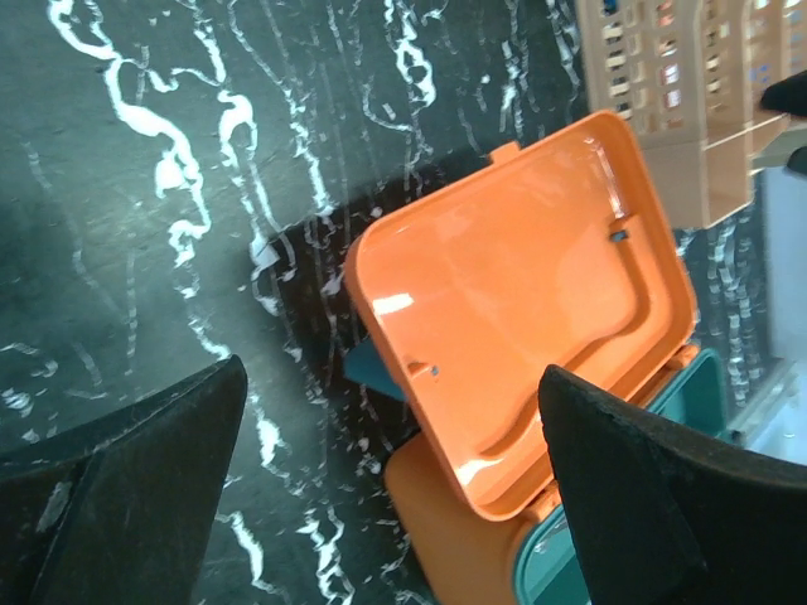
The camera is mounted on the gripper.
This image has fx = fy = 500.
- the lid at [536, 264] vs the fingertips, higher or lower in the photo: higher
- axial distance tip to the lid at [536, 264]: 12.5 cm
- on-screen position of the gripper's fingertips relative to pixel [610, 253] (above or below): below
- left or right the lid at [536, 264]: right
